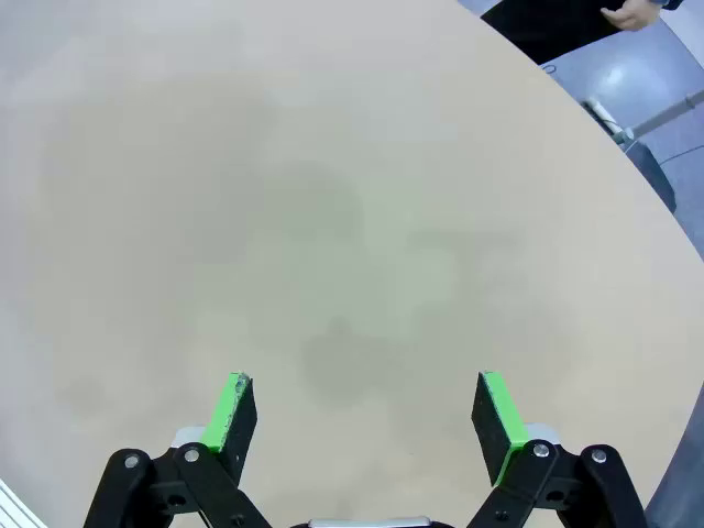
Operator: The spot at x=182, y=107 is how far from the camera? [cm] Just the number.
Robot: 25.8
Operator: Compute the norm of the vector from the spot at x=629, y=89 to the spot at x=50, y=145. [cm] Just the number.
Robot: 229.0
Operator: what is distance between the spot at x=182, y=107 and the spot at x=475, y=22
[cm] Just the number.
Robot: 27.2
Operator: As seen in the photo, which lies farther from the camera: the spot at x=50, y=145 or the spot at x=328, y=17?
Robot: spot at x=328, y=17
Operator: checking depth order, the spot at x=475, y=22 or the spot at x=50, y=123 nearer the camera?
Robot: spot at x=50, y=123
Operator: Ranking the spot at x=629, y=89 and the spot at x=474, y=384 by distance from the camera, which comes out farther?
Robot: spot at x=629, y=89
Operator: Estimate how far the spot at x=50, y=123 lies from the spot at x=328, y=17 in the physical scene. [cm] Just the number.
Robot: 24.7
